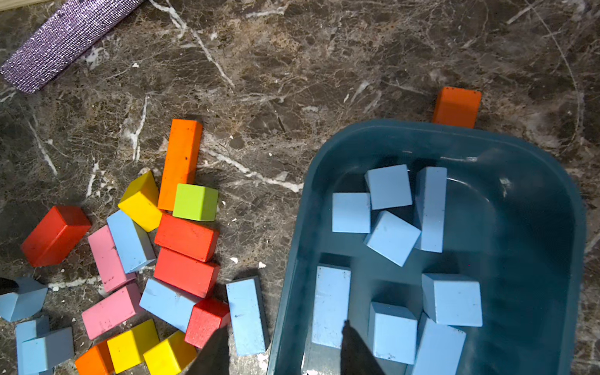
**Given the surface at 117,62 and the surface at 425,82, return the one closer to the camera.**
surface at 425,82

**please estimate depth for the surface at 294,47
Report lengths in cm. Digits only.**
27.0

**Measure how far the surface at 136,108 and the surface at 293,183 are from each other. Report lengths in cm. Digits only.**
20.2

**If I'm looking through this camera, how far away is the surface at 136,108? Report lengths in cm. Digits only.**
28.8

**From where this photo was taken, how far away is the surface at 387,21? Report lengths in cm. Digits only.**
26.1

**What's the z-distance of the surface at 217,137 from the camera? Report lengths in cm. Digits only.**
27.1

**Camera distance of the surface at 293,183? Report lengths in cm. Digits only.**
25.5

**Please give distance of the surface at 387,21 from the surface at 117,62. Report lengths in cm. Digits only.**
30.5

